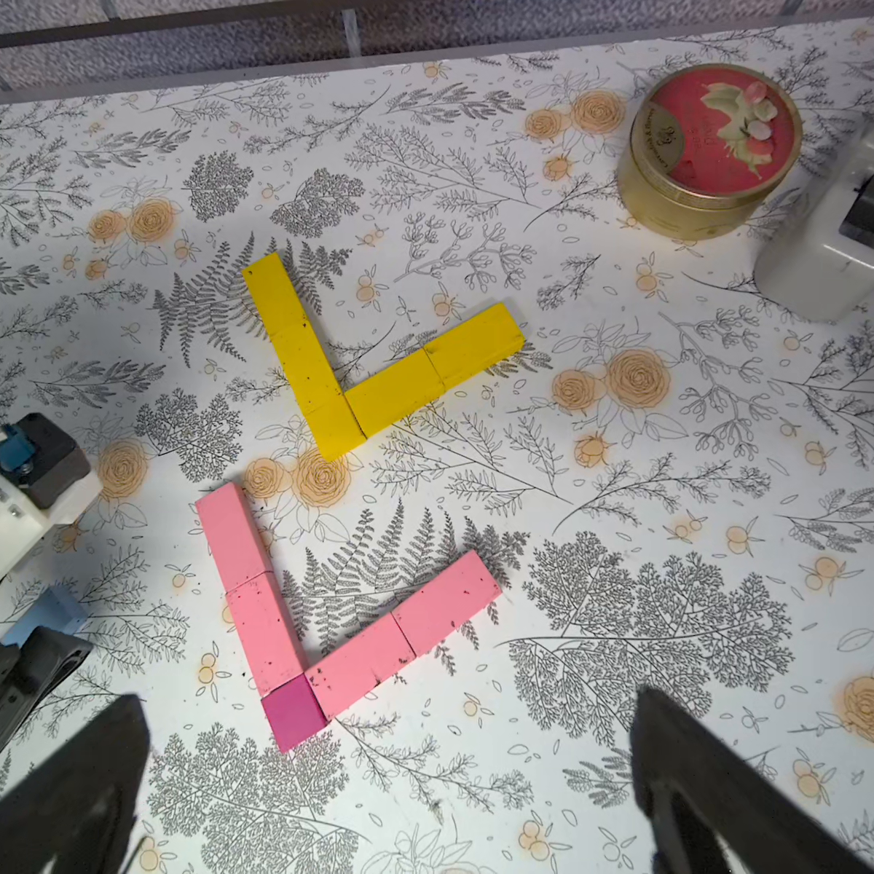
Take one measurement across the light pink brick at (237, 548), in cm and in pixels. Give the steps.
True span ~ 5.9 cm
Edge pixels: (214, 491), (250, 580)
Span in pixels = sqrt((250 - 214)**2 + (580 - 491)**2) = 96 px
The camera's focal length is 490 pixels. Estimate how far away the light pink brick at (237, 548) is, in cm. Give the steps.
Distance = focal length * true span / span in pixels = 490 * 5.9 / 96 = 30.1 cm
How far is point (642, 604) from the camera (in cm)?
29.0
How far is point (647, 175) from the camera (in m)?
0.32
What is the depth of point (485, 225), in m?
0.37
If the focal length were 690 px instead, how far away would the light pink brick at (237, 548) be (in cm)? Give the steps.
Distance = focal length * true span / span in pixels = 690 * 5.9 / 96 = 42.4 cm
